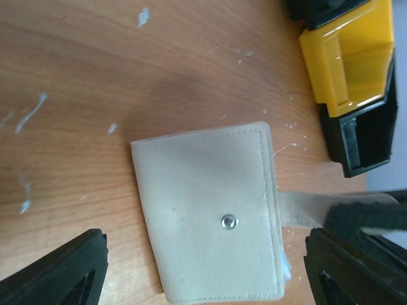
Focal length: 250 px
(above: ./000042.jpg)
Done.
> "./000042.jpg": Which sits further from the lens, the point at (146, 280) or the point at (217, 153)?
point at (146, 280)
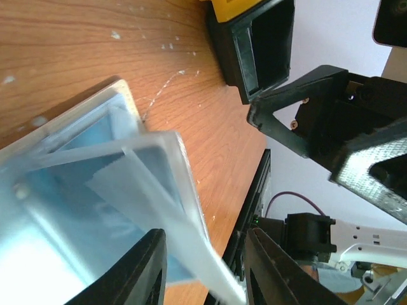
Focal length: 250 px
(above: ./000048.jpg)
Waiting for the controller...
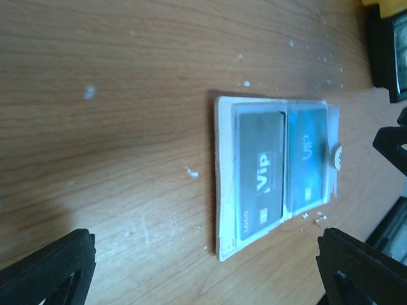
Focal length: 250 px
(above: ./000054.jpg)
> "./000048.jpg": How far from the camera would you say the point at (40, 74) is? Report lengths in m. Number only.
0.102
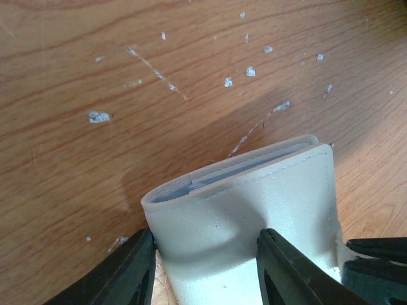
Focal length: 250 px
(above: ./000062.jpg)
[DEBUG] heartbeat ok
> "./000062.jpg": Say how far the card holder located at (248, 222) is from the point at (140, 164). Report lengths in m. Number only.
0.045
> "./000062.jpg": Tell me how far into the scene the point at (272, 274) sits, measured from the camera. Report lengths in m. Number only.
0.079
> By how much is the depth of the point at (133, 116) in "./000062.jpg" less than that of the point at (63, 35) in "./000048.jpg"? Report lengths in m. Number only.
0.024
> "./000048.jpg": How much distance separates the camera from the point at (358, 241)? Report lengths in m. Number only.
0.404
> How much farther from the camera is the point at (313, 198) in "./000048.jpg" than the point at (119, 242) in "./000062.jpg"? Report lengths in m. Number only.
0.680
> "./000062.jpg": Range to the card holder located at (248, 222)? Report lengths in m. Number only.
0.090
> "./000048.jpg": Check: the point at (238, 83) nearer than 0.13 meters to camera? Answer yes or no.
No
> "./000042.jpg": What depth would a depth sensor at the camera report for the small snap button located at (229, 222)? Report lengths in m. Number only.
0.138
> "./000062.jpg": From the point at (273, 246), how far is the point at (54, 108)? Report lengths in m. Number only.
0.079
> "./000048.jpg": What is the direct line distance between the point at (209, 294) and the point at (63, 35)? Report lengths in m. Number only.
0.309
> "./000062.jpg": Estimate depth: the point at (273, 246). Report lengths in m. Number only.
0.078
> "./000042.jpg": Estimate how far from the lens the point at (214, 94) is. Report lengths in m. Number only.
0.198
